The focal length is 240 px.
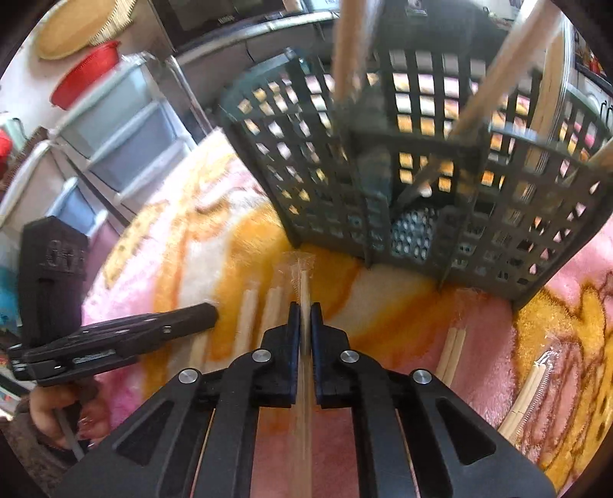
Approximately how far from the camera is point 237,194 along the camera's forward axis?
246 mm

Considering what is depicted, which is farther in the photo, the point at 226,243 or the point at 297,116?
the point at 226,243

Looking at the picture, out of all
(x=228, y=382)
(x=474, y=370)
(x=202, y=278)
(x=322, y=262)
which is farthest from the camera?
(x=202, y=278)

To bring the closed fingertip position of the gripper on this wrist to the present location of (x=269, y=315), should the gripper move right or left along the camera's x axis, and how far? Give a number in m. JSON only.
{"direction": "left", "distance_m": 0.024}

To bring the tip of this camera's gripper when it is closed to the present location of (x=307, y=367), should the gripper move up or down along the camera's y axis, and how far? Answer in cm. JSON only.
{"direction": "down", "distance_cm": 2.0}

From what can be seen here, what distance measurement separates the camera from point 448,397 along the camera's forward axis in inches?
2.05

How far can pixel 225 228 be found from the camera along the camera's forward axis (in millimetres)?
218

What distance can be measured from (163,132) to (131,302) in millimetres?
615

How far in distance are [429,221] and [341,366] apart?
0.420 ft

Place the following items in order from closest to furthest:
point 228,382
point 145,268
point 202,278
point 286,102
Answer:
point 228,382 → point 286,102 → point 202,278 → point 145,268

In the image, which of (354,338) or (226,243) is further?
(226,243)

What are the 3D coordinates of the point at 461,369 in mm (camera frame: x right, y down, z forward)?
(86, 65, 96)

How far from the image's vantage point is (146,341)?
0.11 meters

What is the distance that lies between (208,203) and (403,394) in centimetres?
26.1

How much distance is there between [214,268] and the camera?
0.19 m

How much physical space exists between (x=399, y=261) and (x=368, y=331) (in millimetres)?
47

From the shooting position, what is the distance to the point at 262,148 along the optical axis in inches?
4.30

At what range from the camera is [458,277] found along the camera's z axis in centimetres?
11.8

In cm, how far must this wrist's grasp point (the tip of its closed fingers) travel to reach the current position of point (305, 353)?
2.6

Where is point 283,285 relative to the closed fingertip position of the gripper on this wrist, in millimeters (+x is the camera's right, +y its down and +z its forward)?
(-15, -13, 32)

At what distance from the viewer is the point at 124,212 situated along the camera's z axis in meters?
0.60

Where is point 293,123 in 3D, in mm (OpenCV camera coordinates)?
(-4, -53, 87)

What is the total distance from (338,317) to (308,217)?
64mm

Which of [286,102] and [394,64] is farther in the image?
[286,102]

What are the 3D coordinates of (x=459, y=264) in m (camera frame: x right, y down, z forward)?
(0.086, 0.007, 0.109)

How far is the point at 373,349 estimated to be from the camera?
12.1cm

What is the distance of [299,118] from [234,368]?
9.6 cm
